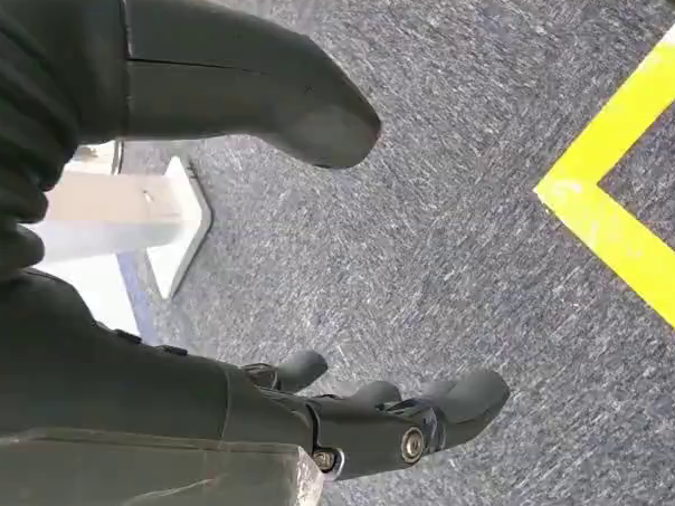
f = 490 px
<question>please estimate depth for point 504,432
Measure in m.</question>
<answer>approx. 0.629m</answer>
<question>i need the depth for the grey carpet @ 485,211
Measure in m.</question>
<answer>approx. 0.668m</answer>
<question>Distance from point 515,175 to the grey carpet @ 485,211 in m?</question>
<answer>approx. 0.064m</answer>
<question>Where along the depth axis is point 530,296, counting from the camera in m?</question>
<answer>approx. 0.614m</answer>
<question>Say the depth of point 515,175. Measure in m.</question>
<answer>approx. 0.637m</answer>
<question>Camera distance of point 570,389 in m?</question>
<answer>approx. 0.568m</answer>
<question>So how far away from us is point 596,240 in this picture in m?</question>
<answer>approx. 0.555m</answer>
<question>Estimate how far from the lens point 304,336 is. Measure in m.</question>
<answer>approx. 0.945m</answer>
